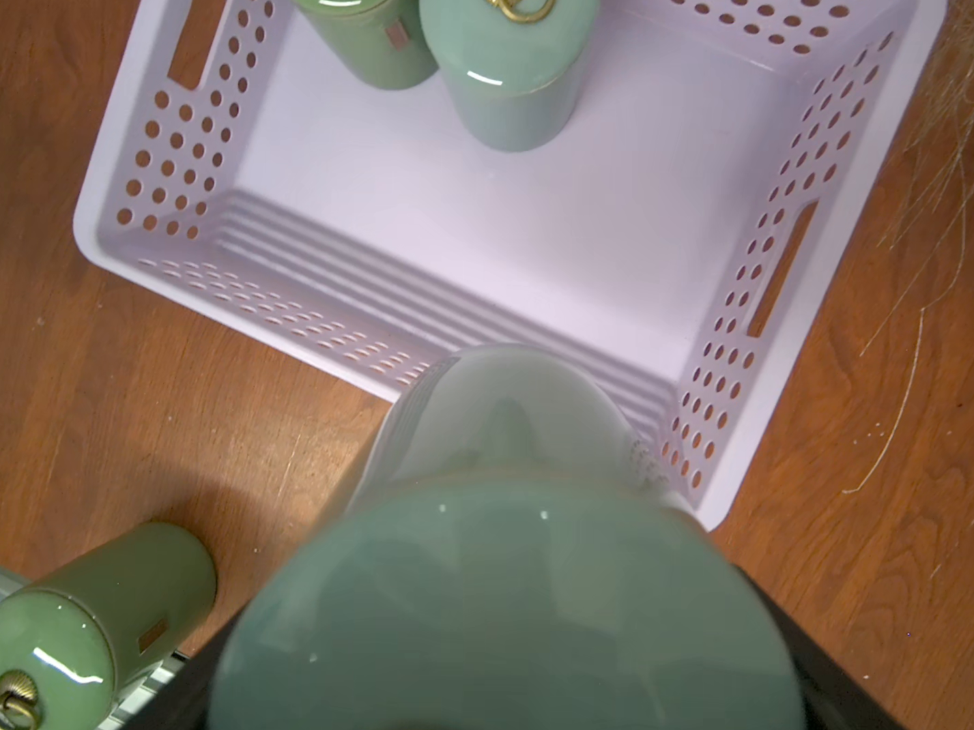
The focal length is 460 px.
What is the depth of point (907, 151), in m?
0.270
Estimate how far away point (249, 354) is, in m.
0.305
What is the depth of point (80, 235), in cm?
22.3
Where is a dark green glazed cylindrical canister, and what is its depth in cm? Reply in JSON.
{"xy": [71, 641], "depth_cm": 22.9}
